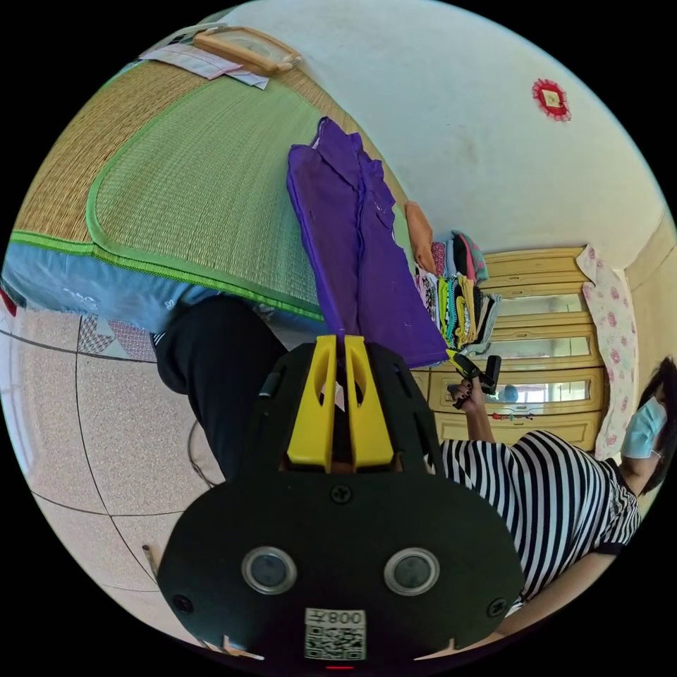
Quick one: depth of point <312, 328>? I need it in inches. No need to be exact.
19 inches
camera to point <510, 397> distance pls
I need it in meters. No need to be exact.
1.45 meters
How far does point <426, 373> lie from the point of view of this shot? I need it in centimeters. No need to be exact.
198 centimeters
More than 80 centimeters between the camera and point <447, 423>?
Yes
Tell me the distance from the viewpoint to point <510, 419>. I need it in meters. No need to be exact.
1.41 meters
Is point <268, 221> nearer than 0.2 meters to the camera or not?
No
